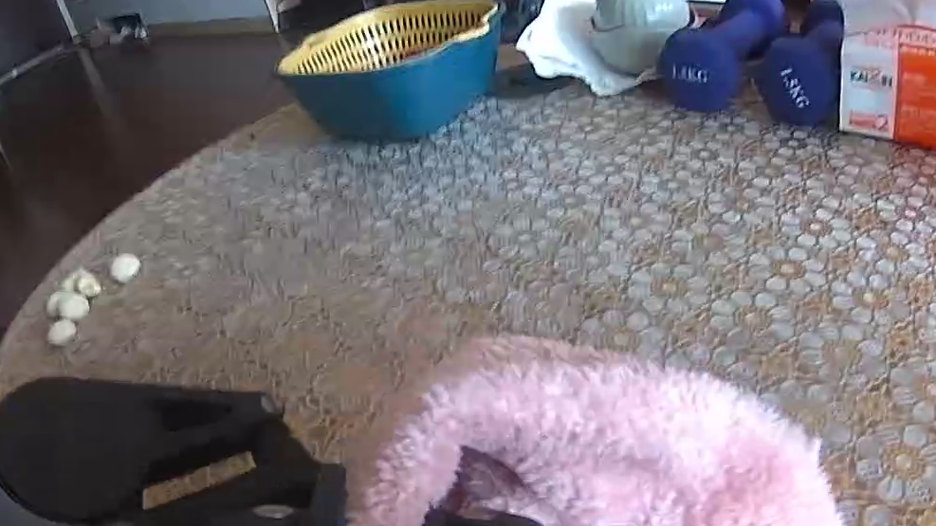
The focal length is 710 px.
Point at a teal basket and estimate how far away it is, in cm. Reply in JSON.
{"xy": [394, 73], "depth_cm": 50.5}
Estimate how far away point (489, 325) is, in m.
0.37
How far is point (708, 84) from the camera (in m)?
0.46
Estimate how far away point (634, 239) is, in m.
0.39
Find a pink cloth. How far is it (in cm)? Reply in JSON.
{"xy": [484, 445], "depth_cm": 12.2}
